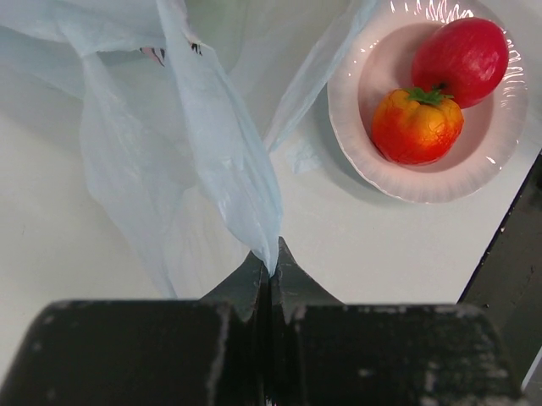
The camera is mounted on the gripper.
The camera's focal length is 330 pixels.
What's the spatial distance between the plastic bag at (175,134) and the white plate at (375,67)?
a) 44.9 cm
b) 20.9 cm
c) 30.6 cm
b) 20.9 cm
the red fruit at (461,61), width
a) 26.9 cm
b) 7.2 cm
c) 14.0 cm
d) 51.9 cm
b) 7.2 cm
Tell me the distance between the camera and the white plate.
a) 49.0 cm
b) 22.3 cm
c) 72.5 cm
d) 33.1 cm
d) 33.1 cm
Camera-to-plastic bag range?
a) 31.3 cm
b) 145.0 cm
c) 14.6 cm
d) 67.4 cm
a) 31.3 cm
